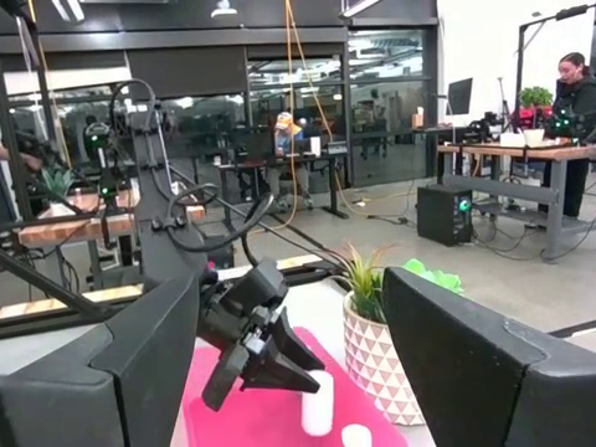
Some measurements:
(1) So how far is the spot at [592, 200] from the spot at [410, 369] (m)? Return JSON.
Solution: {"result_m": 4.69}
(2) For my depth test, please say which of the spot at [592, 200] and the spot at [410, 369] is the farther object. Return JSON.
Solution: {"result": "spot at [592, 200]"}
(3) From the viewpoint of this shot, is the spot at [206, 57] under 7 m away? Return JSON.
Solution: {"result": true}
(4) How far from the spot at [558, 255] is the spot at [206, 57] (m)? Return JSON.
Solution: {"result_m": 3.84}
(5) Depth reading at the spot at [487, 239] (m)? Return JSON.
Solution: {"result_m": 3.62}
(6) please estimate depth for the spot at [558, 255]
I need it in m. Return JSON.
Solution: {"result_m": 3.15}
